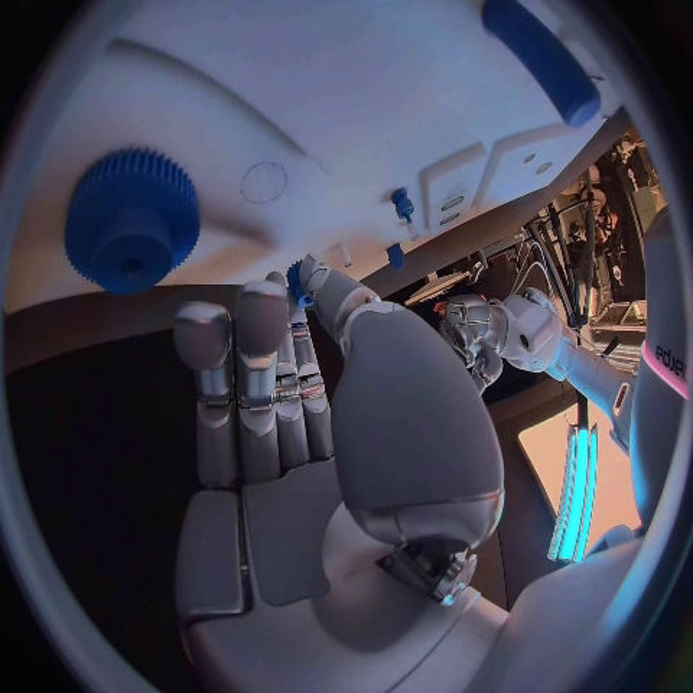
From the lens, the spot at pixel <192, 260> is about 9.5cm away.
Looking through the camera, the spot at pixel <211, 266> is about 11.2cm away.
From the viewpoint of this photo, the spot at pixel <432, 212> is 15.9cm away.
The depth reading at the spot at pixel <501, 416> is 208.4cm.
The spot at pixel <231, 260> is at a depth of 11.9cm.
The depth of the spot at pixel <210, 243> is 9.3cm.
